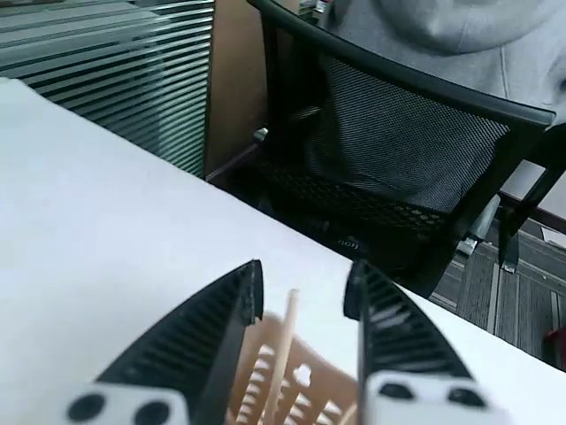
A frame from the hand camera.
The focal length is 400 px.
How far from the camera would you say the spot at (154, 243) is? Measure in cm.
45.1 cm.
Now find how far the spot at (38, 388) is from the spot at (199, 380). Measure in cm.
30.6 cm.
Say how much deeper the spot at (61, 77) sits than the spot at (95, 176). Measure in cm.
27.2 cm.
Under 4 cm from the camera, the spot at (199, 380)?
No.
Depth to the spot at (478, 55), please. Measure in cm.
68.6 cm.
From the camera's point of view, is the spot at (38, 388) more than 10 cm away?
Yes.
